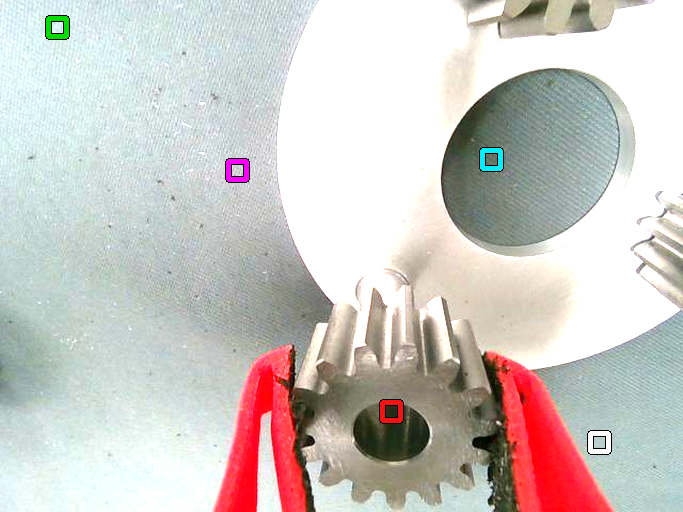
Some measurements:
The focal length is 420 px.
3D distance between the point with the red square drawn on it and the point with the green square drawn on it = 125 mm
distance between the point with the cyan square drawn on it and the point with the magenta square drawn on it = 72 mm
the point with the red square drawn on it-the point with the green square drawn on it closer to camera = The point with the red square drawn on it
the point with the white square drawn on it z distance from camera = 165 mm
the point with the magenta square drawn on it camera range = 120 mm
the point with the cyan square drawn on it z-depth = 116 mm
